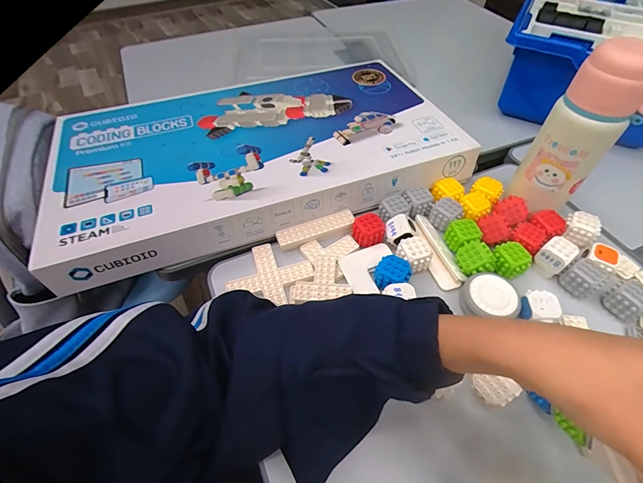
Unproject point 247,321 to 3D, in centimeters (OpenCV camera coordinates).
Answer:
(-5.8, 6.3, 26.5)

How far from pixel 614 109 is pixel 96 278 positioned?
1.870 feet

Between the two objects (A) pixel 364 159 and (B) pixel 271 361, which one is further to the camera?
(A) pixel 364 159

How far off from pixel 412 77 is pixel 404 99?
0.646ft

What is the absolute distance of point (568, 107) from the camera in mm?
360

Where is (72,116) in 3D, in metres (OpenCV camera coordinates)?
(-0.361, -0.182, 0.490)

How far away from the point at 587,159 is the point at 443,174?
156mm

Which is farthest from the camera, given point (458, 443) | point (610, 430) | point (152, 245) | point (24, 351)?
point (152, 245)

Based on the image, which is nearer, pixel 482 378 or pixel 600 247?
pixel 482 378

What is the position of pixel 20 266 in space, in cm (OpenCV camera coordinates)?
(-42.0, 3.6, 47.1)

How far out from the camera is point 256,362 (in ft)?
0.804

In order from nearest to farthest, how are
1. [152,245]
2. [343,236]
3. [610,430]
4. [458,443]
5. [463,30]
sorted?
[610,430] → [458,443] → [152,245] → [343,236] → [463,30]

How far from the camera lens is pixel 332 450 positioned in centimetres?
25.5

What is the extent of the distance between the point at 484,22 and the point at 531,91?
63.3 centimetres

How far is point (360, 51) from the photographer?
798 millimetres

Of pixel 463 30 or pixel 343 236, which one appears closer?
pixel 343 236

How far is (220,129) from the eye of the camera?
0.483 meters

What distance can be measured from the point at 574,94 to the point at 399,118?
21.4 centimetres

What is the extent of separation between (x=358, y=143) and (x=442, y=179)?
12.6cm

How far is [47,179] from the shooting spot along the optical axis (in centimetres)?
41.8

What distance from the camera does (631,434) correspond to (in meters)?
0.153

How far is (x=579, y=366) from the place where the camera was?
161 mm

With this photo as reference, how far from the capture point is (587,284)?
0.366 metres
